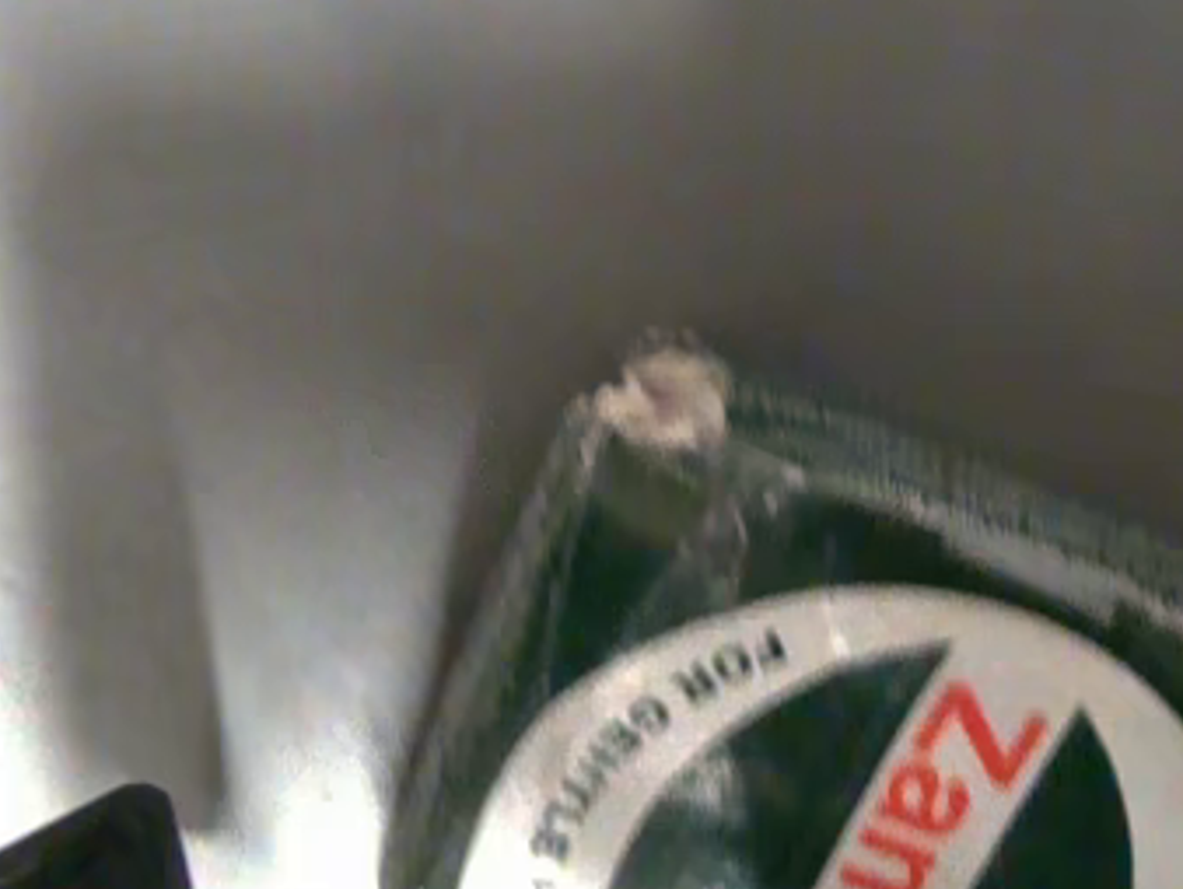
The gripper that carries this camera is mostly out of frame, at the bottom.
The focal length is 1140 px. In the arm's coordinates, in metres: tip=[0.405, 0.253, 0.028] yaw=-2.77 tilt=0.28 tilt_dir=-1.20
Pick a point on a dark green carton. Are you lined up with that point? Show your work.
Dark green carton: pixel (922, 796)
Where the gripper would land: (721, 855)
Error right in the image ≈ 0.014 m
Error up in the image ≈ 0.014 m
Image right, in the arm's axes = (cos(yaw), sin(yaw)) = (cos(-2.77), sin(-2.77)) = (-0.932, -0.363)
Image up, in the arm's axes = (-sin(yaw), cos(yaw)) = (0.363, -0.932)
Move = error right × image right + error up × image up = 0.014 × (-0.932, -0.363) + 0.014 × (0.363, -0.932) = (-0.008, -0.018) m
Goal = tip + move = (0.405, 0.253) + (-0.008, -0.018) = (0.397, 0.235) m
Length of the move = √((-0.008)² + (-0.018)²) = 0.01970 m
Lined up (within 0.02 m)? 0.01970 < 0.02, so yes
